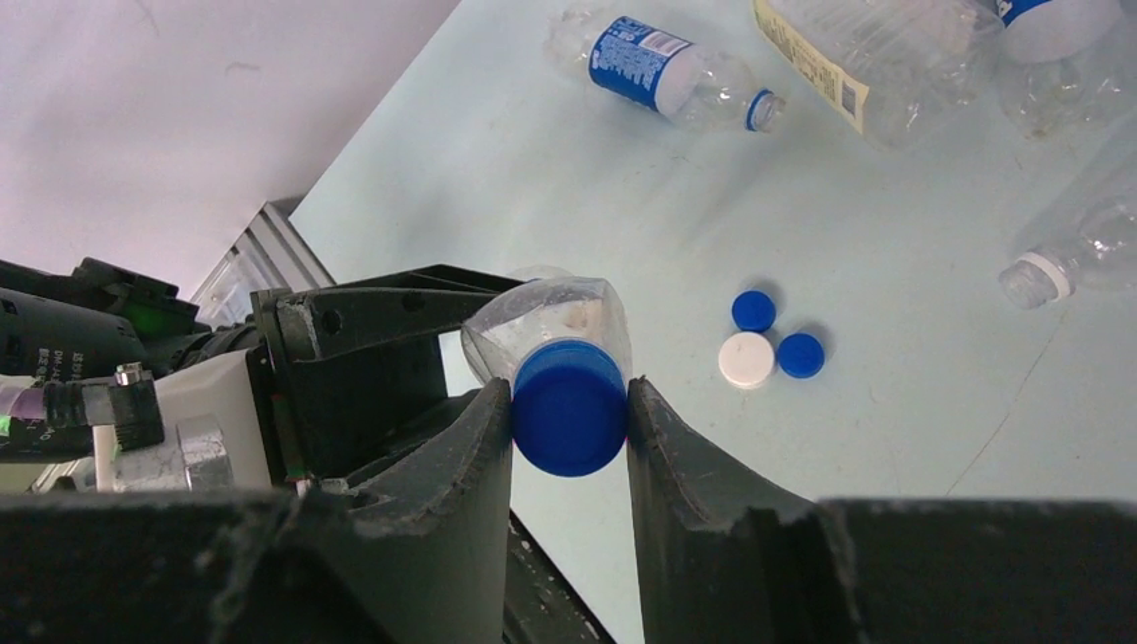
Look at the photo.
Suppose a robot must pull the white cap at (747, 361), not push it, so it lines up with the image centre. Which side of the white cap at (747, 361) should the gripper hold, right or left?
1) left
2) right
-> 1
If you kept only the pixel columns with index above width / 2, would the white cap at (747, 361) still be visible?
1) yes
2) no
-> 1
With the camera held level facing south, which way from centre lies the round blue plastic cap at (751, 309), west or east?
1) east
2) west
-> 2
